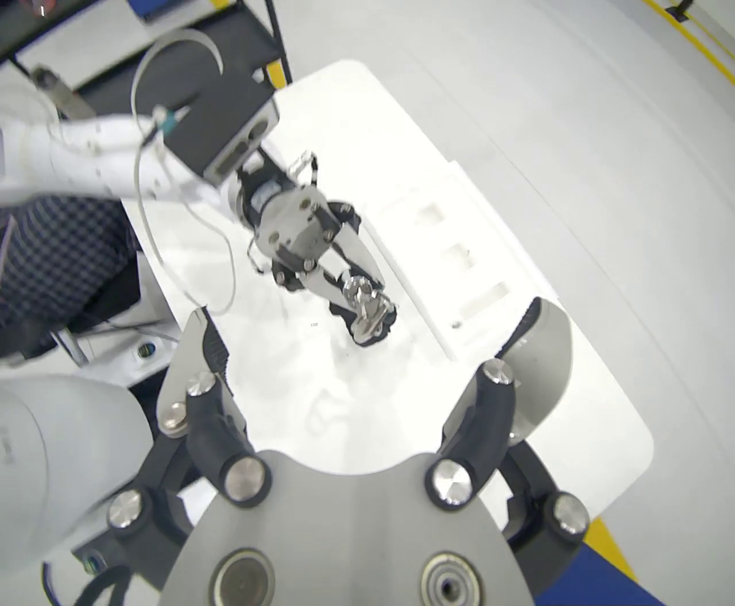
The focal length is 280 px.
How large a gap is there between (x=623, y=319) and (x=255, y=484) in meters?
1.509

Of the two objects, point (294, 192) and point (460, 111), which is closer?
point (294, 192)

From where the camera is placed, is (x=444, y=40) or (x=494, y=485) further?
(x=444, y=40)

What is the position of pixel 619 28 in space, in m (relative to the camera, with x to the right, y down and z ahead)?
(1.618, -1.600, 1.424)

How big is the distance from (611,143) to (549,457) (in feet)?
5.256

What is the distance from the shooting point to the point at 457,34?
4.650ft

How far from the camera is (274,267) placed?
23.4cm

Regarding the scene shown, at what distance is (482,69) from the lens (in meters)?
1.359

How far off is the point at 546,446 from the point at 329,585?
55.2cm

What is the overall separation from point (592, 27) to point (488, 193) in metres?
1.426

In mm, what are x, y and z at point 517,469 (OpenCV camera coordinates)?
(47, 53, 76)

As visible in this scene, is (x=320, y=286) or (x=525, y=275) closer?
(x=320, y=286)

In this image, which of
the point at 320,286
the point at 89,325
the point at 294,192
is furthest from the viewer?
the point at 89,325

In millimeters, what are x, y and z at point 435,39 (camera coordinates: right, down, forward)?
(425, -1361, 1412)

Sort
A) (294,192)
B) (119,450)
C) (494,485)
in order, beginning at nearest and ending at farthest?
(294,192) → (119,450) → (494,485)

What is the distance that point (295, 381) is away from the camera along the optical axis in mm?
466

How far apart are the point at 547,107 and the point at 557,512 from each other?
1816 millimetres

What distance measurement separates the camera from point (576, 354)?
465mm

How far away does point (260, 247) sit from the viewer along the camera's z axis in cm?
23.9

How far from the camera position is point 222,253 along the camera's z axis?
51.1 cm

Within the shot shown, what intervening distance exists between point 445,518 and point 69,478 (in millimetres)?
438

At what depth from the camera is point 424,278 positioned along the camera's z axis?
471 mm

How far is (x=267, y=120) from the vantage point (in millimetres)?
177
